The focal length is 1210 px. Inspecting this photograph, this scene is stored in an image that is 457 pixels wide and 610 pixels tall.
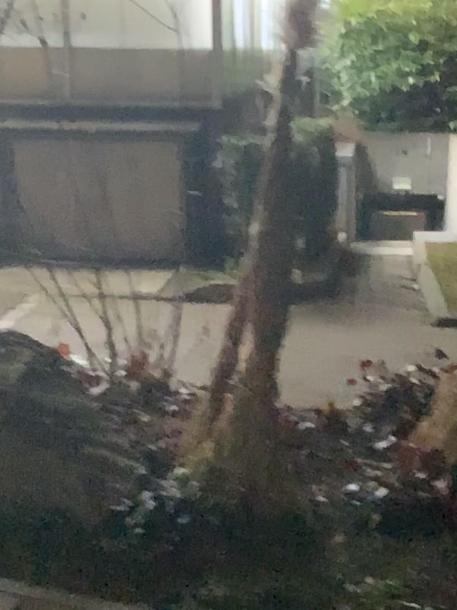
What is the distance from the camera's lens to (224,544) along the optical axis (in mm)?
3663

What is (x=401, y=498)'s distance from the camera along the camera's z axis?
3.97 m

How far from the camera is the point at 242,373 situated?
3698 mm

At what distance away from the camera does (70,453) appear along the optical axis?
379 centimetres

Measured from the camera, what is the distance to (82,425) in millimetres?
3879

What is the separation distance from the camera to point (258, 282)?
363 cm

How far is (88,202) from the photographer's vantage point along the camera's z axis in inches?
184

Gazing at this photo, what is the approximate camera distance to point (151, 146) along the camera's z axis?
15.5 feet
